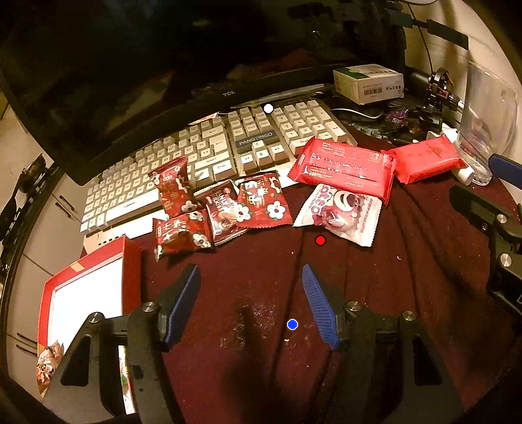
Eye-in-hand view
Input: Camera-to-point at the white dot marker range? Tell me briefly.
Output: About 273 millimeters from the camera.
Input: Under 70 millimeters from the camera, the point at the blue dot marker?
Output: No.
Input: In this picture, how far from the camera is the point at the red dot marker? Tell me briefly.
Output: Around 166 millimeters.
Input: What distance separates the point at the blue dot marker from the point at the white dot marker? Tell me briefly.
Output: Straight line: 280 millimeters.
